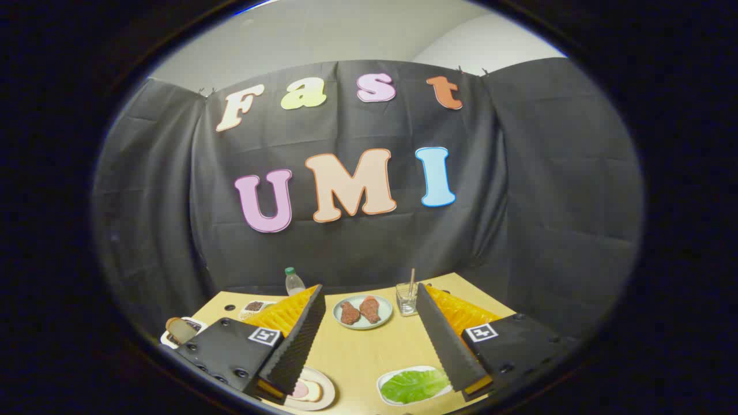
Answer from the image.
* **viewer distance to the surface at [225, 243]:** 69.6cm.
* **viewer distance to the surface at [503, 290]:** 86.2cm.
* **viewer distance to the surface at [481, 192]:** 82.8cm.
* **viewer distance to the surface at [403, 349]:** 38.0cm.
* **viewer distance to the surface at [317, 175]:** 74.1cm.
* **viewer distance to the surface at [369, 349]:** 38.7cm.
